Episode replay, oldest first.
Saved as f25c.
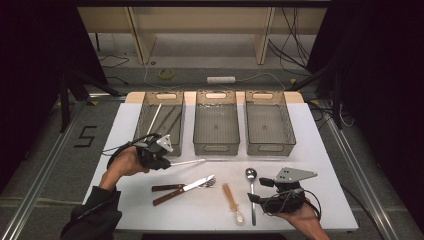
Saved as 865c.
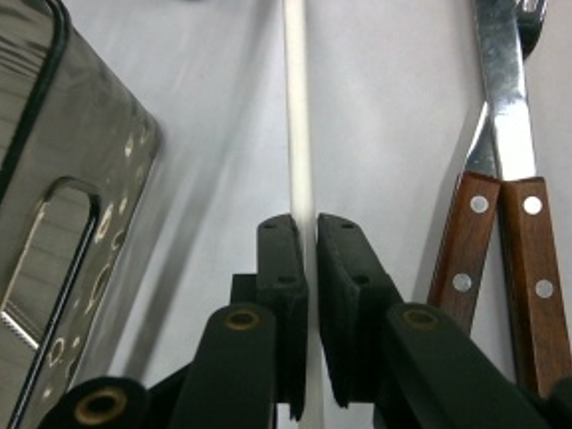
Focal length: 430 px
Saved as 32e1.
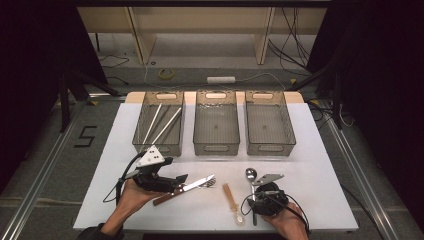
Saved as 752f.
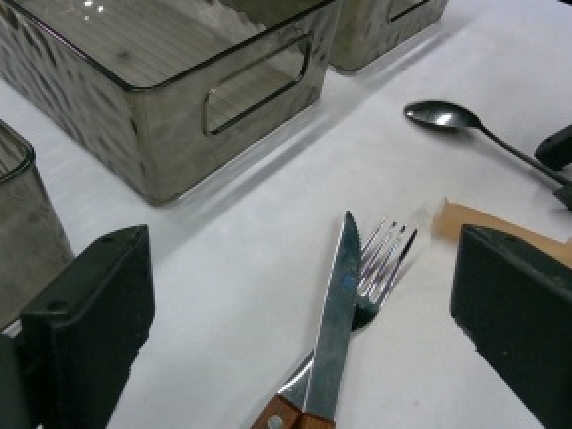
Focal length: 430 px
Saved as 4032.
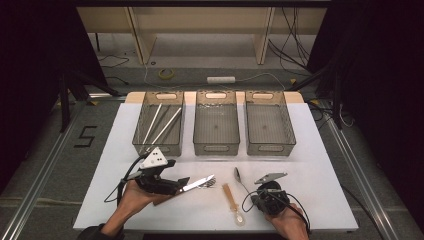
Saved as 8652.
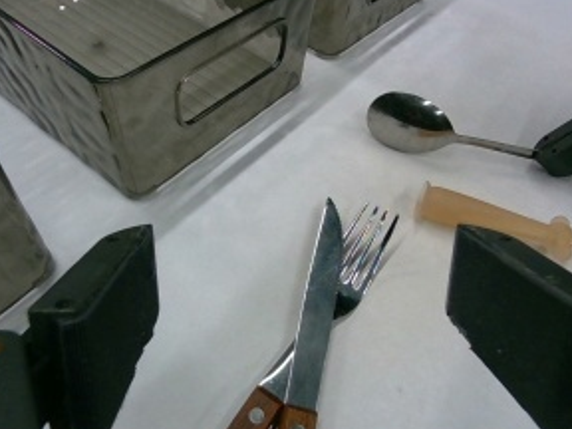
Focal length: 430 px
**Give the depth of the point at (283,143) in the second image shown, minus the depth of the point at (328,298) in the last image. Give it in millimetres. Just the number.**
-39

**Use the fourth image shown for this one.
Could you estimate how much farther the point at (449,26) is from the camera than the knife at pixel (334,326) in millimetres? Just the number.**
204

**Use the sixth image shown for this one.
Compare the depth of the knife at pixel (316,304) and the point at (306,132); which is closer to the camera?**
knife at pixel (316,304)

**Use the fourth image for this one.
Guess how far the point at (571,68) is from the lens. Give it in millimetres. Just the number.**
376

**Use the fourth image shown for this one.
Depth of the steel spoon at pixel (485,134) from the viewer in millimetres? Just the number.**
295

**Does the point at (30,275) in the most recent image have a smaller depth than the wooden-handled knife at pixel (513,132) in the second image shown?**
no

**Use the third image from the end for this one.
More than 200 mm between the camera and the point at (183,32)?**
yes

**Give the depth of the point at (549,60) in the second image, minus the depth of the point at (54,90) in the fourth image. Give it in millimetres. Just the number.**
-70

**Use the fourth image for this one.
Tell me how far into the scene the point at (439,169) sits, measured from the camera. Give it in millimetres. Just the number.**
278

